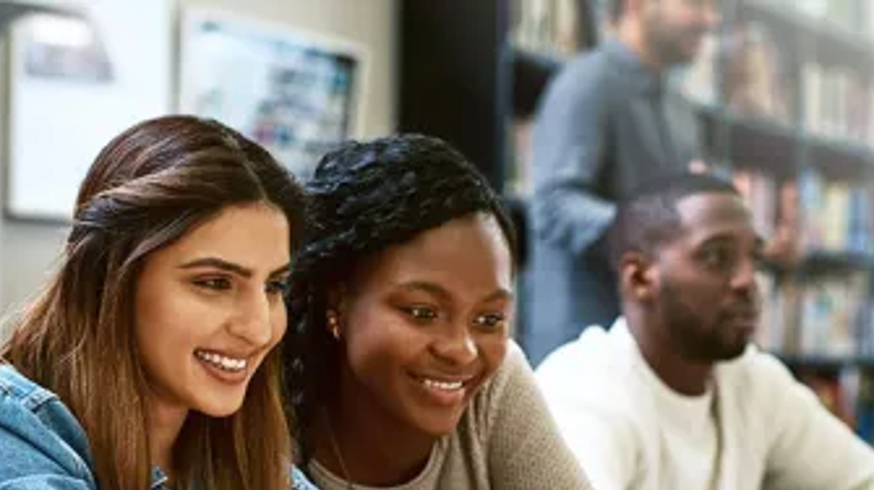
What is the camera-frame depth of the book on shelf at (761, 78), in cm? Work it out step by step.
Edges: (757, 22), (757, 116)
Actual span across the line of sight: about 29.7 cm
Apparent span = 116 - 22 = 94 px
Focal length: about 1840 px
Distance = focal length * actual span / apparent span = 1840 * 29.7 / 94 = 581.4 cm
